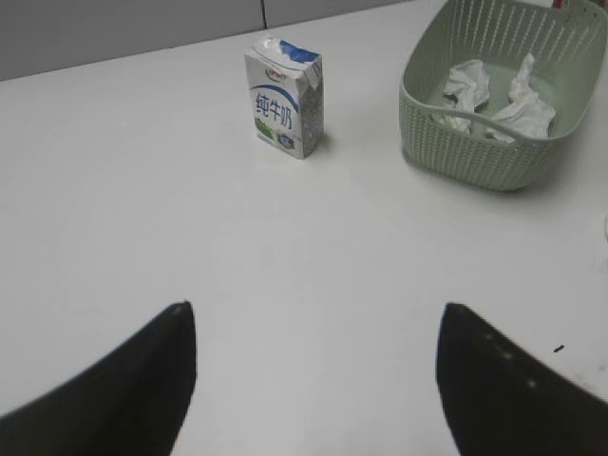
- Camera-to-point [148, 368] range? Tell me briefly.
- 0.09 meters.
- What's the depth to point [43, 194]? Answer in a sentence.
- I'd estimate 0.46 meters.
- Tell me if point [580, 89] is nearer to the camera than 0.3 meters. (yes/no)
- no
